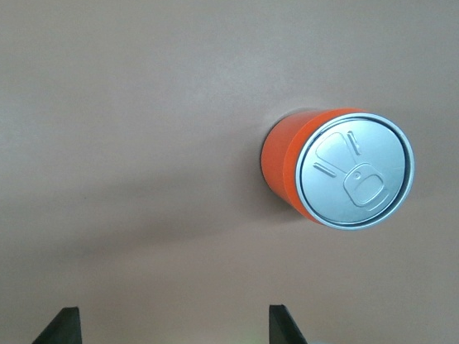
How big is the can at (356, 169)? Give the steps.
True span ≈ 23.9 cm
Opposite edges: (261, 169), (413, 169)
Span in the image = 413 − 261 = 152 px
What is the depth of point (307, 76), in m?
0.59
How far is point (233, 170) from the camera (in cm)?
63.8
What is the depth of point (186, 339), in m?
0.73
